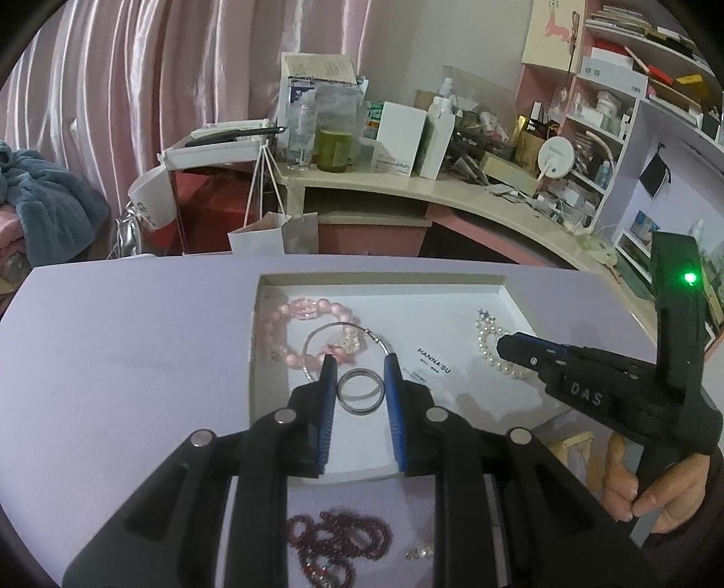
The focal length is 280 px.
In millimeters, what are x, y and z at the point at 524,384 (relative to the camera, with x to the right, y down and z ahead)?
(166, 89, 237)

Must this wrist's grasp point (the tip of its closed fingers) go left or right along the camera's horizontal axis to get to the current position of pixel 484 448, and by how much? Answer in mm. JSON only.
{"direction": "right", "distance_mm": 35}

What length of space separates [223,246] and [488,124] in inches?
38.37

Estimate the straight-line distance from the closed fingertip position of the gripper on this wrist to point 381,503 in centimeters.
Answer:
10.7

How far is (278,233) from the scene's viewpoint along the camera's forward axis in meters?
0.52

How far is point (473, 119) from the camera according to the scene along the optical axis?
0.78 m

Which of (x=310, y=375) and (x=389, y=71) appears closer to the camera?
(x=310, y=375)

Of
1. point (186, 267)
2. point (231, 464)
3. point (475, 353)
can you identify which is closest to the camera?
point (231, 464)

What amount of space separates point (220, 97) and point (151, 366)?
31.79 inches

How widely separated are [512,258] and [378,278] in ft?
1.73

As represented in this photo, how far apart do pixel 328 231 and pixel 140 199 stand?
0.44 m

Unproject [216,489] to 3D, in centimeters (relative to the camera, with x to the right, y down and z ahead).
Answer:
(-3.8, 5.1, 5.2)

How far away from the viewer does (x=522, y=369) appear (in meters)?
0.25

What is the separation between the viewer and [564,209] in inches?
28.77

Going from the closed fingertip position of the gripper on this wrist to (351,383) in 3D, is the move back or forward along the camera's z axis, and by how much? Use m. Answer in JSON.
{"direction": "forward", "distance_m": 0.085}

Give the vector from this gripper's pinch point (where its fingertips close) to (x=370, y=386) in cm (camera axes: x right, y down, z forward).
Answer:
(0.8, 3.8, 8.5)

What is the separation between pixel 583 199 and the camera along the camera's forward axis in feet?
2.39

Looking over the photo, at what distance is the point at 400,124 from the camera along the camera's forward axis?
0.59 m

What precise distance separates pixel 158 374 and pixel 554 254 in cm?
87.0

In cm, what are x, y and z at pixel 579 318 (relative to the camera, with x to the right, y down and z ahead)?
(34.7, 3.5, 34.1)

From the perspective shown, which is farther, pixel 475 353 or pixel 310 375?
pixel 475 353

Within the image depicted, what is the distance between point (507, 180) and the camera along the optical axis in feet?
2.61

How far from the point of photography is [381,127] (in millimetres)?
595

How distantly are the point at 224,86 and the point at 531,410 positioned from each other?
3.231 ft

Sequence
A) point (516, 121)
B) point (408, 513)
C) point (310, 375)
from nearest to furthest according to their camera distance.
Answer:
point (408, 513) → point (310, 375) → point (516, 121)

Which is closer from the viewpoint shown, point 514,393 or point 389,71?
point 514,393

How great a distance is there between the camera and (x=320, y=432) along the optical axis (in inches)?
2.90
